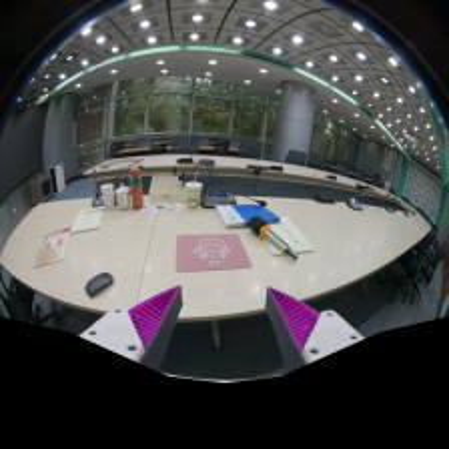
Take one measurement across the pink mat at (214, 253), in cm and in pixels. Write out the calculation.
Physical size ~ 25.2 cm
Edges: (177, 253), (245, 253)
Apparent size = 245 - 177 = 68 px
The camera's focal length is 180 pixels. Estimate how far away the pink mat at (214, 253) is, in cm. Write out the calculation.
Depth = focal length * physical size / apparent size = 180 * 25.2 / 68 = 66.7 cm
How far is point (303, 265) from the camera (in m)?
0.614
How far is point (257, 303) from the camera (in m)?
0.457
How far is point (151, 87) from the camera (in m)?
3.756
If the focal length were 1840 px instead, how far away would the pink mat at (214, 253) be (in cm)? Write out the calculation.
Depth = focal length * physical size / apparent size = 1840 * 25.2 / 68 = 681.9 cm
